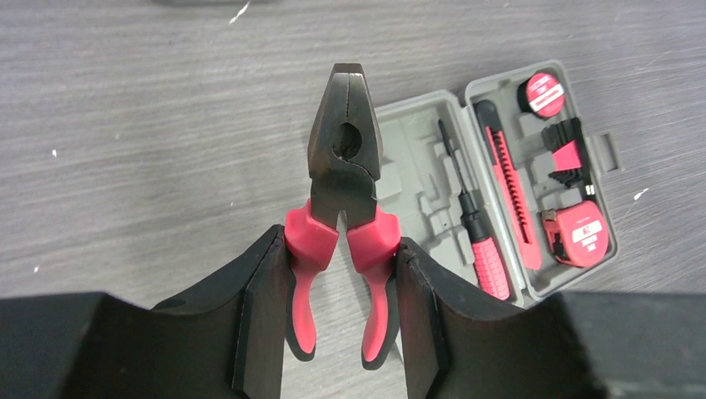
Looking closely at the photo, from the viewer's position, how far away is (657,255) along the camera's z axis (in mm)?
401

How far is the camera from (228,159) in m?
0.26

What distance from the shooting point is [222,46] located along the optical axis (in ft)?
0.87

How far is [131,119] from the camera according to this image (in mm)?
242

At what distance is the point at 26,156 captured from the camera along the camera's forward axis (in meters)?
0.22

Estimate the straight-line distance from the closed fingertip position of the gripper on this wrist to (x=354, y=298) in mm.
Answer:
147

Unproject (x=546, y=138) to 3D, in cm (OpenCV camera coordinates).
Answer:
(18.5, -5.9, 34.2)

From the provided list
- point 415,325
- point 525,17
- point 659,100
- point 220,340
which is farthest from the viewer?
point 659,100

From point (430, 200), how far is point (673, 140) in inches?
13.66

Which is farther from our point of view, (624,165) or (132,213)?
(624,165)

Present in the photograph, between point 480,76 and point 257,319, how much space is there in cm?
32.5

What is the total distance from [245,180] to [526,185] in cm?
24.5

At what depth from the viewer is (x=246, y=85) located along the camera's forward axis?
26.8cm

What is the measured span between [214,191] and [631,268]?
1.410ft

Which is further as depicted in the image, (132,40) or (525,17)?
(525,17)

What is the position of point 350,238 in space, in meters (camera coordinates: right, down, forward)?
(-0.001, 0.014, 0.129)

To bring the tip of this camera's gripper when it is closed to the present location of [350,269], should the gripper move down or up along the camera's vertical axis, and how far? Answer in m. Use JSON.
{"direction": "down", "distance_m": 0.037}

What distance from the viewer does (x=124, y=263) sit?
23.5 cm

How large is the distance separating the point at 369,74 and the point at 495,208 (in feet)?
0.51

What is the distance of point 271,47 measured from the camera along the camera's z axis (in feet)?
0.91

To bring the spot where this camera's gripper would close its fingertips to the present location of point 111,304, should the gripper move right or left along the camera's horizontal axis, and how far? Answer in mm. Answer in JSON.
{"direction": "left", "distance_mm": 24}

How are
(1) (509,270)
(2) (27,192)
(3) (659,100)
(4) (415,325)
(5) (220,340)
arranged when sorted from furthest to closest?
1. (3) (659,100)
2. (1) (509,270)
3. (2) (27,192)
4. (4) (415,325)
5. (5) (220,340)

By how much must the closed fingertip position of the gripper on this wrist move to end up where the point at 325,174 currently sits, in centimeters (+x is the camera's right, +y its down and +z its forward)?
(-0.5, -2.6, -3.4)

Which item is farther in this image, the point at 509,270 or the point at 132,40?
the point at 509,270

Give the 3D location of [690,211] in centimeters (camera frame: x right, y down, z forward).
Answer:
(40.4, 1.4, 42.6)

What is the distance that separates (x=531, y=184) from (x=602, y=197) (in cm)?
8.1

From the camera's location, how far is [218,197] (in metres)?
0.26
